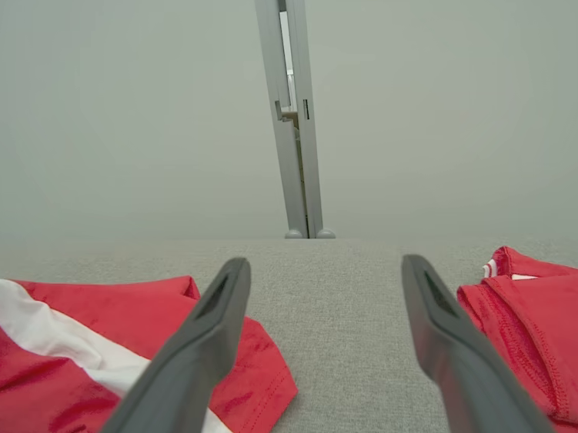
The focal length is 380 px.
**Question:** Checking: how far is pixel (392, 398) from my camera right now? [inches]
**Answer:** about 9.7 inches

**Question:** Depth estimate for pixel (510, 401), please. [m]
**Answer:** about 0.062 metres

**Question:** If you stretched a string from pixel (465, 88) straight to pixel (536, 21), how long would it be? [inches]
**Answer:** about 5.3 inches

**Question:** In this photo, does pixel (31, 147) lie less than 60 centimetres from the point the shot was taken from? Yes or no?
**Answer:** no

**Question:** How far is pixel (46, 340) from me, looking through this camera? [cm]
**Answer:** about 26.1 centimetres

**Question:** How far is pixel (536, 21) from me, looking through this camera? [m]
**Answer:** about 0.566 metres

